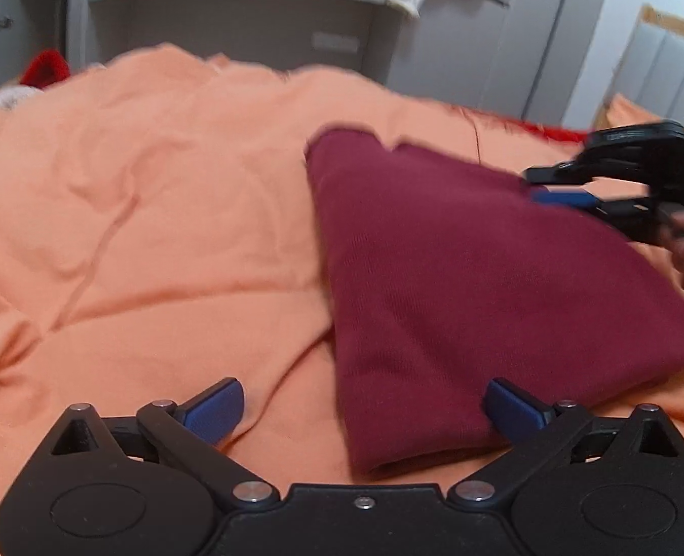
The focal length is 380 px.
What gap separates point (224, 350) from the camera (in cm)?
16.0

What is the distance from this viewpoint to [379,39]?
1.529 m

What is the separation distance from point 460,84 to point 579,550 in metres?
1.745

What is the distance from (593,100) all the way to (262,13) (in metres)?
1.750

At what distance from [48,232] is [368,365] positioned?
243 millimetres

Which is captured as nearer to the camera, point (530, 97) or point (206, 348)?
point (206, 348)

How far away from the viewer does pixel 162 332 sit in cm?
16.6

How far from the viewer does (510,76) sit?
144.1cm

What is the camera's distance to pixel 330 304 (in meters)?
0.192

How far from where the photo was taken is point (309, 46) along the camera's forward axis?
1699 mm

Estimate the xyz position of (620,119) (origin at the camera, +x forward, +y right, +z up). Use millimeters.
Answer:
(658, 649, 383)

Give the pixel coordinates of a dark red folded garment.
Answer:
[461, 271]

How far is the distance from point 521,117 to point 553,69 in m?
0.312

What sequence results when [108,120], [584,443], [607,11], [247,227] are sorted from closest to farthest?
1. [584,443]
2. [247,227]
3. [108,120]
4. [607,11]

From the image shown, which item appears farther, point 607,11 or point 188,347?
point 607,11

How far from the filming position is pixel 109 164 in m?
0.271

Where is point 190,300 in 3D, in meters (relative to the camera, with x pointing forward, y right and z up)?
(0.186, -0.079, -0.011)

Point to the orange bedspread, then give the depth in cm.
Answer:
(131, 225), 22.7 cm

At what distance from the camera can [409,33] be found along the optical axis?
4.247ft
